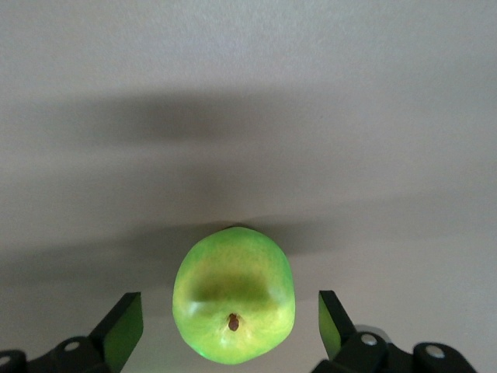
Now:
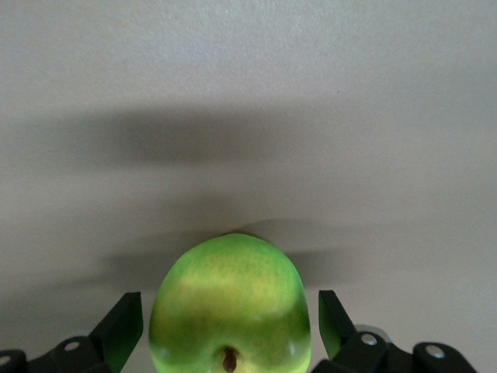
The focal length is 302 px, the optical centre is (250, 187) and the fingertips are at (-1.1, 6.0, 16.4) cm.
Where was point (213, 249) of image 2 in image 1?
[221, 240]
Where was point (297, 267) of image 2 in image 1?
[286, 253]
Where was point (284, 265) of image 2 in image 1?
[276, 252]
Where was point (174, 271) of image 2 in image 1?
[191, 256]
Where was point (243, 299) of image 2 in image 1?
[244, 277]
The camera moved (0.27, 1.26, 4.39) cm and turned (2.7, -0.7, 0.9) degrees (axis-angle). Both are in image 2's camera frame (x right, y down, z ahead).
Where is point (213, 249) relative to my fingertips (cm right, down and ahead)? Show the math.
Match in image 1: (221, 240)
Lens distortion: small
Without the rotation = (221, 240) rotated by (-2.7, 0.7, -0.9) degrees = (225, 255)
Parallax in x = 225 − 213 = 12 px
Pixels from centre = 225 − 250 = -25 px
Depth = (focal length × move right − pixels from centre × move ahead) ÷ parallax = (302 × 0.27 − (-25) × 4.39) ÷ 12 = (81.54 − (-109.75)) ÷ 12 = 191.29 ÷ 12 = 15.9 cm
Right of the camera = (x − centre x) × depth ÷ focal length = (213 − 250) × 15.9 ÷ 302 = -1.9 cm
Down from the camera = (y − centre y) × depth ÷ focal length = (249 − 187) × 15.9 ÷ 302 = 3.3 cm
From the fingertips = (right, down, depth) − fingertips = (-1.9, 3.3, 15.9) − (-1.1, 6.0, 16.4) = (-0.8, -2.7, -0.5) cm
Between the fingers? no
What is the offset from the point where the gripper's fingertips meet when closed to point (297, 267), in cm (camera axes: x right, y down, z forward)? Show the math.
Match in image 1: (286, 253)
Lens distortion: small
Without the rotation = (286, 253) rotated by (-2.7, 0.7, -0.9) degrees = (291, 268)
Parallax in x = 291 − 297 = -6 px, too small to triangulate
Depth by eye ≈ 19.0 cm
Right of the camera = (x − centre x) × depth ÷ focal length = (297 − 250) × 19.0 ÷ 302 = 3.0 cm
Down from the camera = (y − centre y) × depth ÷ focal length = (267 − 187) × 19.0 ÷ 302 = 5.0 cm
From the fingertips = (right, down, depth) − fingertips = (3.0, 5.0, 19.0) − (-1.1, 6.0, 16.4) = (4.1, -1.0, 2.6) cm
Between the fingers? no
